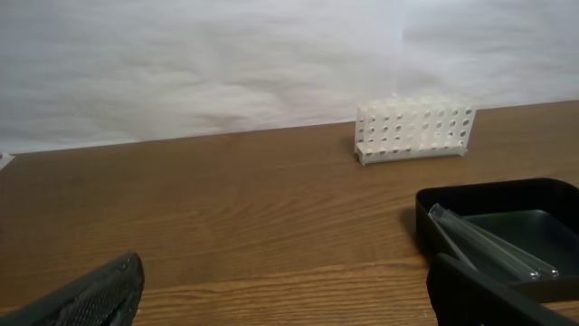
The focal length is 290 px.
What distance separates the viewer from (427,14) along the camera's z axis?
551 millimetres

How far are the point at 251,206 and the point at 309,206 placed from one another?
81 millimetres

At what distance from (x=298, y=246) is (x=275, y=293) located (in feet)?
0.217

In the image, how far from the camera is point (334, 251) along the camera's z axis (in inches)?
13.00

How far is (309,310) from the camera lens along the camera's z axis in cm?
27.0

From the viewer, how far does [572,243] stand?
31.6cm

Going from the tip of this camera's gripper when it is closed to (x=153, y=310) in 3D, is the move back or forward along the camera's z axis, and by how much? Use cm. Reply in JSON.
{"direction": "forward", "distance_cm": 18.4}

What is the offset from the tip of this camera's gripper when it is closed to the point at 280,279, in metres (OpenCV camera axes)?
(-0.002, 0.084, 0.206)

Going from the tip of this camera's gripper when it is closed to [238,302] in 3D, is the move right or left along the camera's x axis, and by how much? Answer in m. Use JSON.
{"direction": "left", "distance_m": 0.043}

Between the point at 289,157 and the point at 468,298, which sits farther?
the point at 289,157

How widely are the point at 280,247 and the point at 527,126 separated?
0.562 meters

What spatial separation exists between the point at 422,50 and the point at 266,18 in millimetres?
315

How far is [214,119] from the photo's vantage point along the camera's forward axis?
619mm

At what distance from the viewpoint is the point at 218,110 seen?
1.999ft

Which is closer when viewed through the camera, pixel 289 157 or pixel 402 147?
pixel 402 147

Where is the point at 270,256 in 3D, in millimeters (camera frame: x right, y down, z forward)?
(-15, 104, 330)

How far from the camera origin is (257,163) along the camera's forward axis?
20.31 inches

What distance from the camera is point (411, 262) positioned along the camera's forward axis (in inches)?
12.21

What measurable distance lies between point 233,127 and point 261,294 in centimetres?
41.1

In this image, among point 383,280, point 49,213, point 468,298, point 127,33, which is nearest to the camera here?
point 468,298

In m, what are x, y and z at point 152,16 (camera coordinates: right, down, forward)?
(-0.229, -0.258, 0.511)

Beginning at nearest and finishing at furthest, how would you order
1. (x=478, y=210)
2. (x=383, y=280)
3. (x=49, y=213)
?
(x=383, y=280) < (x=478, y=210) < (x=49, y=213)

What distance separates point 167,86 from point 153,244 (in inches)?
13.33

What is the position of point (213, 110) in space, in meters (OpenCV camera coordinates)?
(-0.145, -0.112, 0.608)

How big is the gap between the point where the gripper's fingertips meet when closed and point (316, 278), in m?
0.223

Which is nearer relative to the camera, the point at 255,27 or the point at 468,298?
the point at 468,298

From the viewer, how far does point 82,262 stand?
0.340 m
